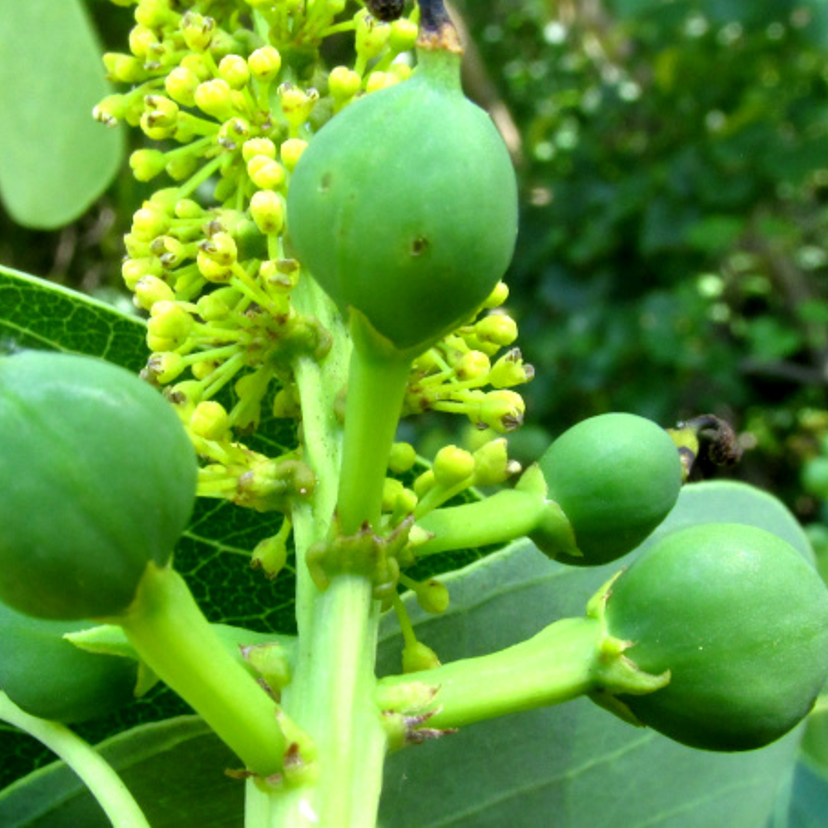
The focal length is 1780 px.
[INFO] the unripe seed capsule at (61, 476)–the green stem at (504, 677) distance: 22 mm
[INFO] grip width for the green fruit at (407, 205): 8 mm
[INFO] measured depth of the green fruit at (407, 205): 65 mm
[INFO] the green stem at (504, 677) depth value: 74 mm
